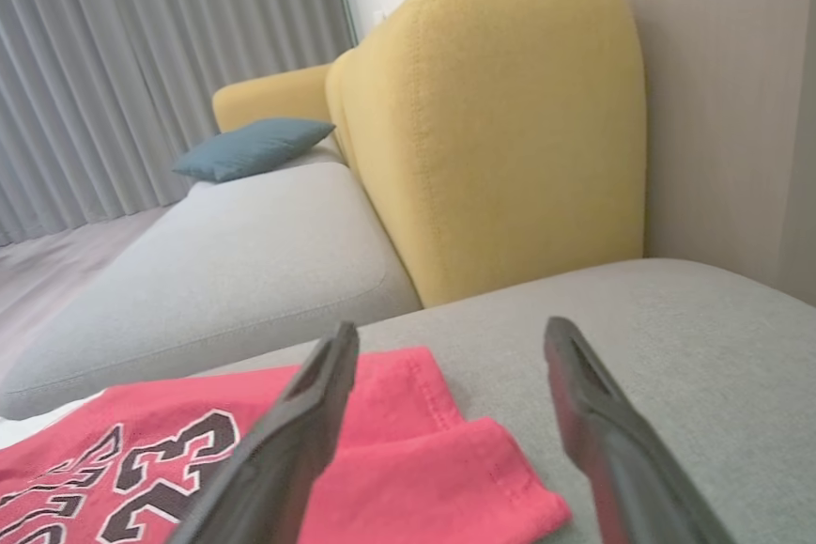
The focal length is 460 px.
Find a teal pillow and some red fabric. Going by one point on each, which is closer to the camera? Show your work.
Teal pillow: at (254, 148), depth ≈ 156.0 cm
Red fabric: at (433, 505), depth ≈ 23.0 cm
Comparison: 23.0 < 156.0
Answer: red fabric
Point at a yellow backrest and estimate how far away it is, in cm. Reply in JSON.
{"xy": [487, 87], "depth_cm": 48.8}
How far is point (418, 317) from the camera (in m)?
0.455
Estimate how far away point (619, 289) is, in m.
0.437
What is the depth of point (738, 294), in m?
0.398
